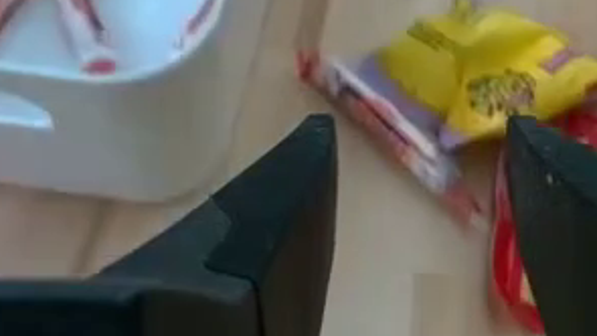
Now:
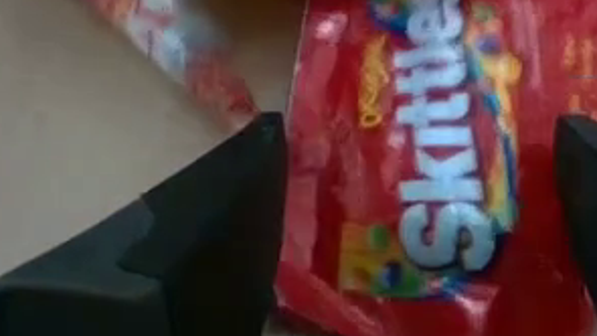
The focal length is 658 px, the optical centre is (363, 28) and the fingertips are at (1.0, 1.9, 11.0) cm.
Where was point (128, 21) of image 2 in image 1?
[412, 161]
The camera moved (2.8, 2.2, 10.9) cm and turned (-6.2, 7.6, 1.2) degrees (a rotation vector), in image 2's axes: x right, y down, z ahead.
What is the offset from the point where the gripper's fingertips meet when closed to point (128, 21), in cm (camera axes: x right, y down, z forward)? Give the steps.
Match in image 1: (412, 161)
Lens distortion: small
With the camera's turn undone = (412, 161) rotated by (6.2, -7.6, -1.2) degrees = (326, 88)
Parallax in x = 326 - 128 = 198 px
Pixels from centre = 326 - 363 = -37 px
Depth = (focal length · move right - pixels from centre · move ahead) / parallax = (658 · 2.8 - (-37) · 10.9) / 198 = (1842.4 - (-403.3)) / 198 = 2245.7 / 198 = 11.3 cm
Right of the camera = (x - centre x) · depth / focal length = (128 - 363) · 11.3 / 658 = -4.0 cm
Down from the camera = (y - centre y) · depth / focal length = (21 - 28) · 11.3 / 658 = -0.1 cm
From the fingertips = (right, down, depth) - fingertips = (-4.0, -0.1, 11.3) - (1.0, 1.9, 11.0) = (-5.0, -2.0, 0.3) cm
Between the fingers? no
